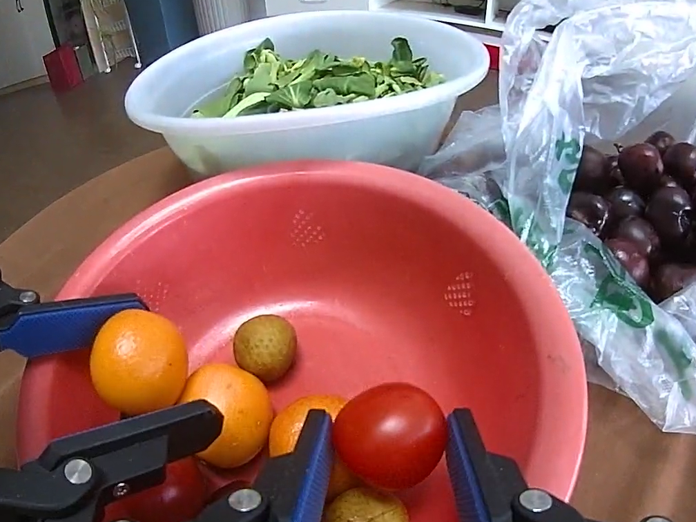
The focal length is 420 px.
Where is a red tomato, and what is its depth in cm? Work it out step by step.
Position in the image: (391, 431)
Edge pixels: (354, 472), (430, 396)
Size in the image = sqrt((430 - 354)^2 + (472 - 396)^2) = 107 px
Actual size: about 3.0 cm
Distance = focal length * actual size / size in the image = 420 * 3.0 / 107 = 11.8 cm
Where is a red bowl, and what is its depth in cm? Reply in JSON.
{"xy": [395, 279], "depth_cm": 19.0}
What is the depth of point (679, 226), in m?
0.178
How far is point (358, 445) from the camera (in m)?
0.111
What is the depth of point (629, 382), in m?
0.146
